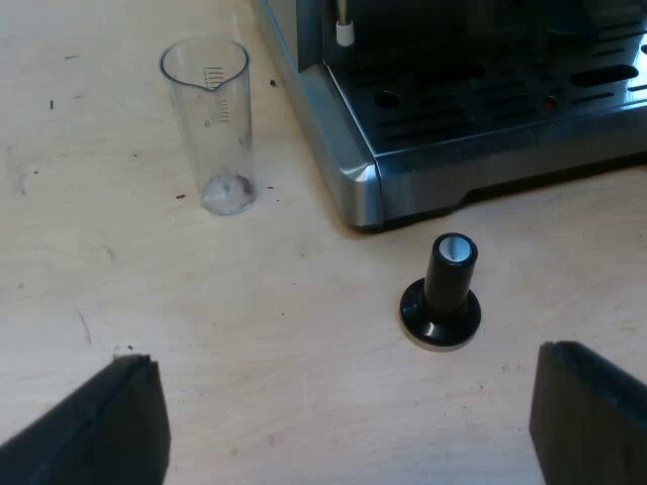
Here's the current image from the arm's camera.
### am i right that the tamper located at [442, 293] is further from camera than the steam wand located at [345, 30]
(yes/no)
no

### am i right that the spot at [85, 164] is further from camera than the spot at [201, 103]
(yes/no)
yes

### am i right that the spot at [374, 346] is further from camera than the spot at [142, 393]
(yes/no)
yes

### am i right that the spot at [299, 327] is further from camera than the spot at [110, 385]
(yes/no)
yes

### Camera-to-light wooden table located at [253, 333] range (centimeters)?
37.4 centimeters

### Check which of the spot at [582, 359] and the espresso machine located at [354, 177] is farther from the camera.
the espresso machine located at [354, 177]

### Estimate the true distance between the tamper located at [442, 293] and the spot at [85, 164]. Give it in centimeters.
29.1 centimeters

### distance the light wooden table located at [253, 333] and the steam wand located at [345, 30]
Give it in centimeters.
21.8 centimeters

